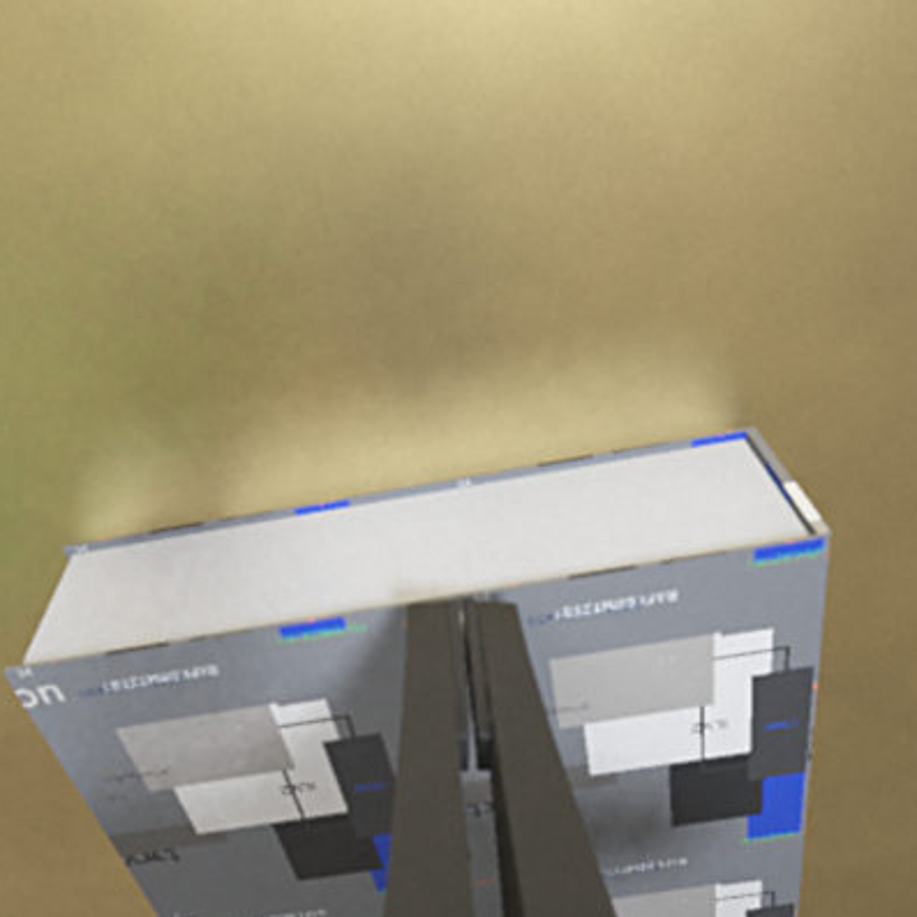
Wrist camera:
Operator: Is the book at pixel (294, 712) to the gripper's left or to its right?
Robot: Left.
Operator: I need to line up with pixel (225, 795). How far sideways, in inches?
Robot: 1.8 inches left.
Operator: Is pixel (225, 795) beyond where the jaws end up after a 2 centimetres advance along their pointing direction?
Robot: No.
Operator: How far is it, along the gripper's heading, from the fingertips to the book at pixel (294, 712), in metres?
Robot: ~0.006 metres.
